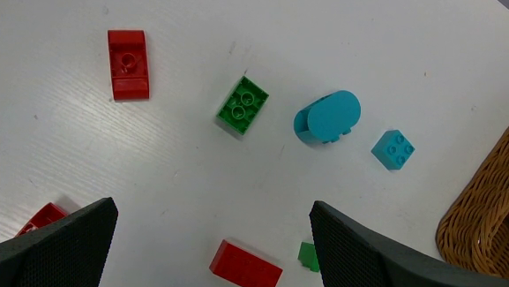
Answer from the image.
If you sort the small teal brick seen at 394,149 and the green lego seen at 239,109 by x ascending, which is at index 0, the small teal brick seen at 394,149 or the green lego seen at 239,109?

the green lego

If the green lego seen at 239,109 were pushed straight away from the small teal brick seen at 394,149, which way would it move from the camera's view, left or right?

left

